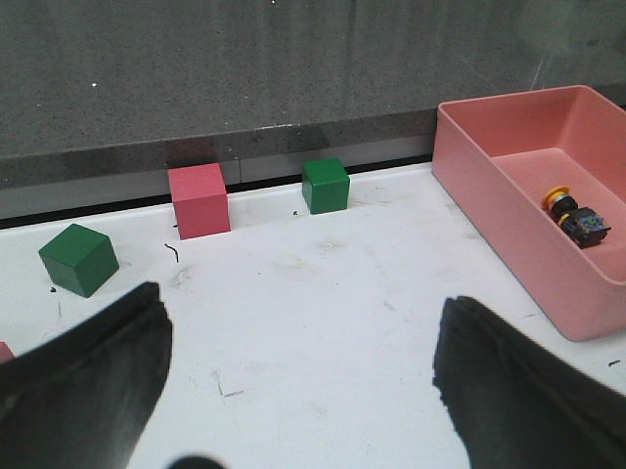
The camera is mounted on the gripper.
Pixel [310, 342] appears at a camera distance of 467 millimetres.
Pixel [514, 142] sits deeper in the scene than pixel [487, 361], by 614 millimetres.
Measured point to point, pixel [108, 25] and pixel [600, 299] are 788 millimetres apart.
